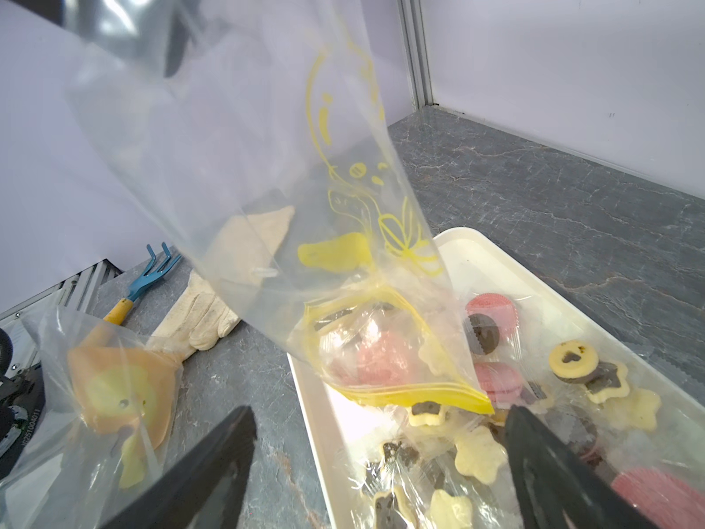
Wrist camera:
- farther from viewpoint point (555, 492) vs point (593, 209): Point (593, 209).
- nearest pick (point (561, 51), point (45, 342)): Point (45, 342).
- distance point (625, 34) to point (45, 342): 608 mm.
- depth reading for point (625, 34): 276 mm.
